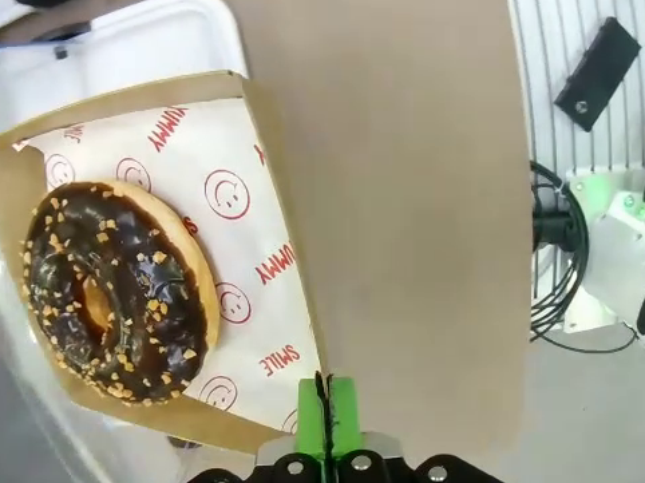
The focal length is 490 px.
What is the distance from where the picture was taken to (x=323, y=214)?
463 mm

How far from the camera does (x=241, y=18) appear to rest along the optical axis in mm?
397

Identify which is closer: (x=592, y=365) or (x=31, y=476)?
(x=592, y=365)

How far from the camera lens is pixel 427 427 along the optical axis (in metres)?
0.557

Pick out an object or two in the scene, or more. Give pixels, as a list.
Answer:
- chocolate donut (118, 291)

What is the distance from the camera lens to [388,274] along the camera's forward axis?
48.4 cm

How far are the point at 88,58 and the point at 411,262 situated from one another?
14.68 inches

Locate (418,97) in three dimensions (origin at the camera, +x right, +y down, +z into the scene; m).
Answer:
(0.087, -0.130, 0.420)

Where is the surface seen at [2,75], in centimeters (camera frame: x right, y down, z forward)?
(-32.0, -17.4, 39.6)

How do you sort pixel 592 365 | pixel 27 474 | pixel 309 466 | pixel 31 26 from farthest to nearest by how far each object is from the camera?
pixel 27 474
pixel 592 365
pixel 31 26
pixel 309 466

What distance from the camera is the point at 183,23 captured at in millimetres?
386

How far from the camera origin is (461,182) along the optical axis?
448mm

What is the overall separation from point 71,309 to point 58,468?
2309 mm

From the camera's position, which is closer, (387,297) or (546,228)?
(387,297)

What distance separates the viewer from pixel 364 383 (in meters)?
0.534

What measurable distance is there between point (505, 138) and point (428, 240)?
0.124 metres

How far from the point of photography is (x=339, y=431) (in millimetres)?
115

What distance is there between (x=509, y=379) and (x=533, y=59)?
1.268 ft
